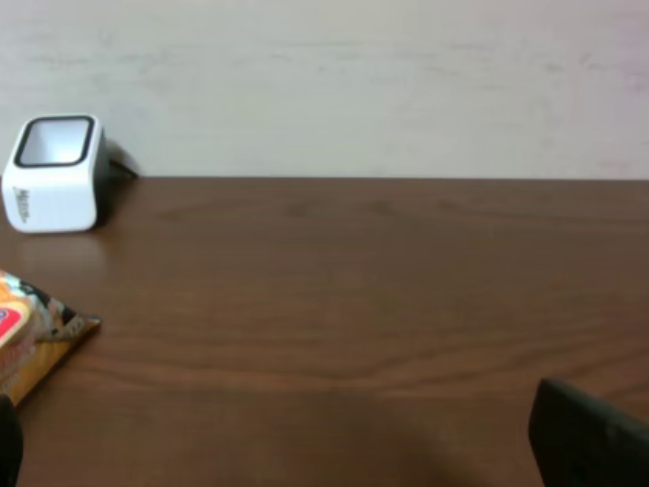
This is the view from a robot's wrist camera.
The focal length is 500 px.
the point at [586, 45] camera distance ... 55 centimetres
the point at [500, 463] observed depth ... 28 centimetres
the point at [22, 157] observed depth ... 45 centimetres
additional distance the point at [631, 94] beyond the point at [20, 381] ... 29 centimetres
